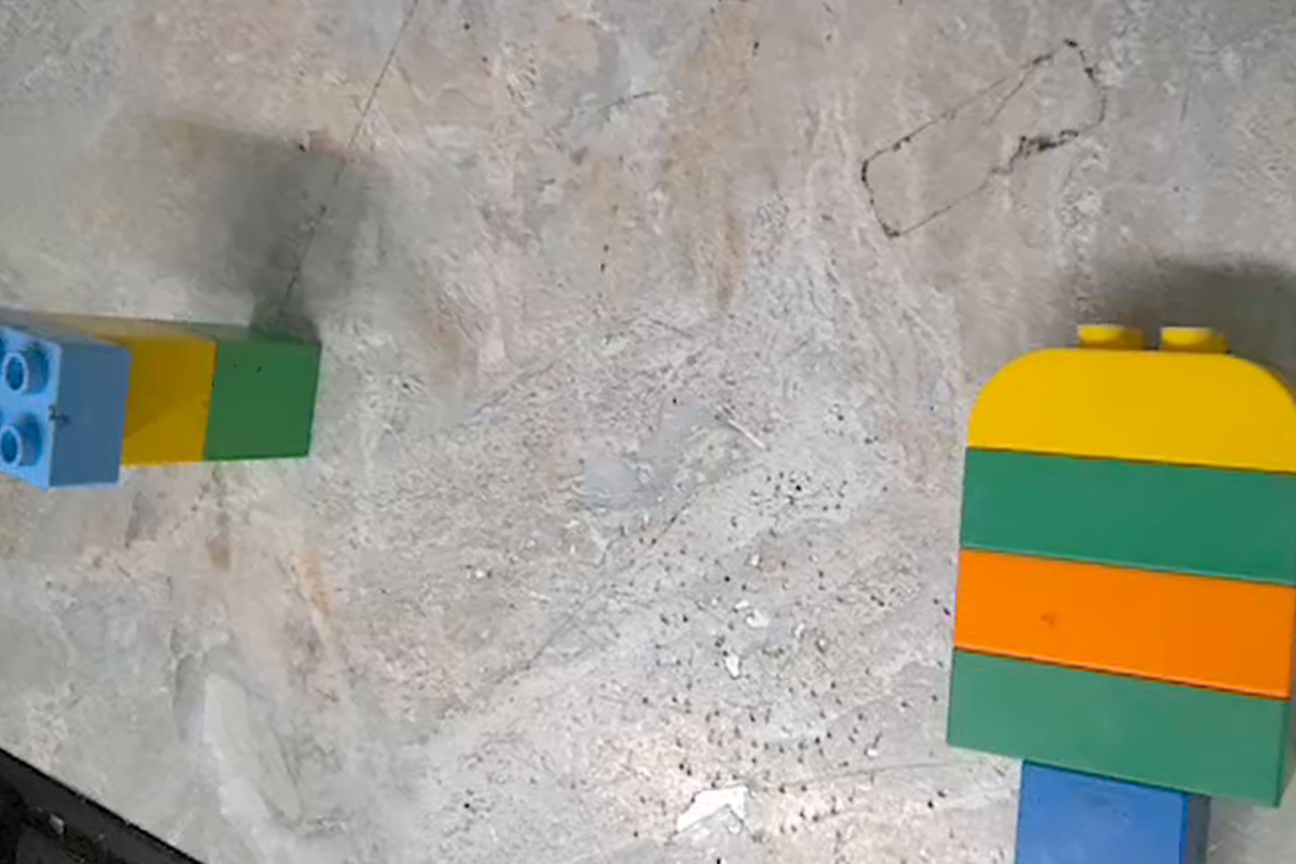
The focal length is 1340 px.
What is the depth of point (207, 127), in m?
0.412
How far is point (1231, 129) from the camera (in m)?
0.271
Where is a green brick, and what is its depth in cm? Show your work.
Position in the image: (1164, 736)
Edges: (949, 702), (1290, 755)
Apparent size = √((1290 - 949)² + (755 - 702)²) = 345 px
Real size ≈ 6.3 cm
Distance from the camera = focal length × real size / apparent size = 1340 × 6.3 / 345 = 24.5 cm
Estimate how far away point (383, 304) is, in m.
0.382
